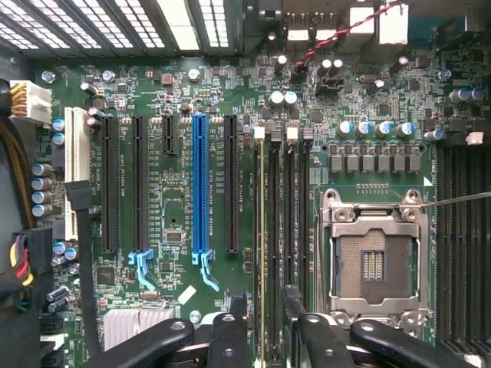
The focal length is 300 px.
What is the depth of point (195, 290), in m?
0.206
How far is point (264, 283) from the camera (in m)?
0.203
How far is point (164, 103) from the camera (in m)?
0.206
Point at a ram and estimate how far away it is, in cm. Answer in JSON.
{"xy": [261, 230], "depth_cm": 19.3}
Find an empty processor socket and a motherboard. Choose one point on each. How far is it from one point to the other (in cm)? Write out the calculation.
Empty processor socket: at (374, 261), depth ≈ 20.4 cm
Motherboard: at (176, 192), depth ≈ 20.6 cm
Gap across the image ≈ 14.2 cm
Depth gap = 20.6 − 20.4 = 0.2 cm
Total distance = √(gap across the image² + depth gap²) = √(14.2² + 0.2²) = 14.2 cm
